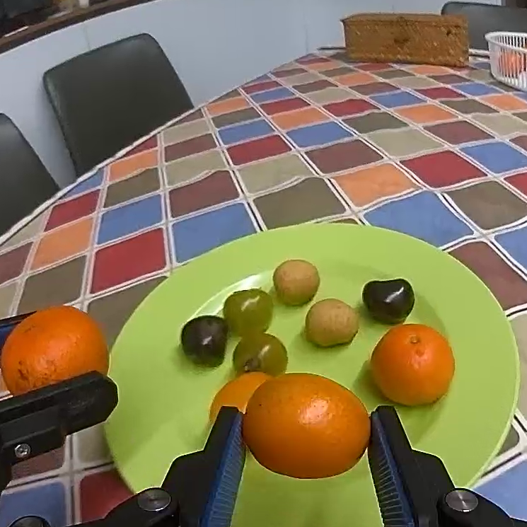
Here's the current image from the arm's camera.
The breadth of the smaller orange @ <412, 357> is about four centimetres.
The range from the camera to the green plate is twenty-one centimetres.
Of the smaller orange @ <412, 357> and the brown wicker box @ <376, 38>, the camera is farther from the brown wicker box.
